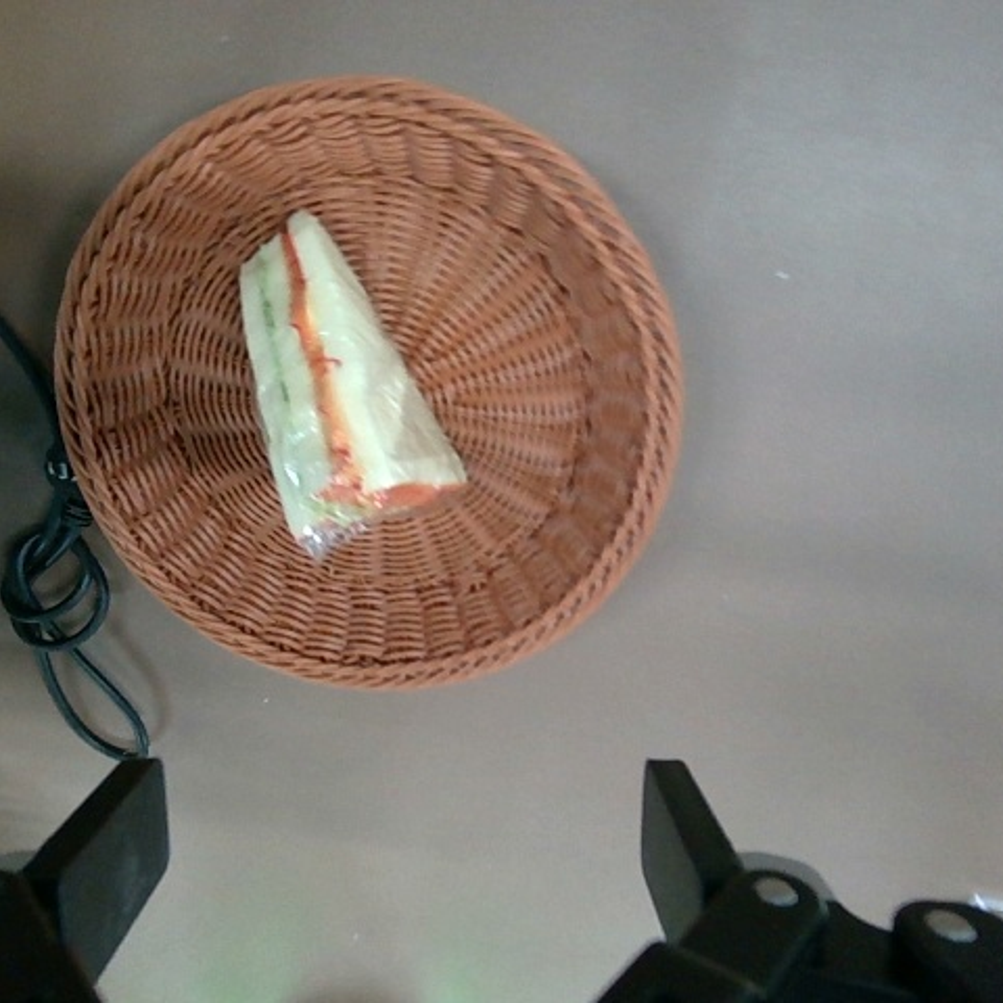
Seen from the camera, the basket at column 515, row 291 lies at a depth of 39.1 centimetres.
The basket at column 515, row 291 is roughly 28.7 centimetres across.
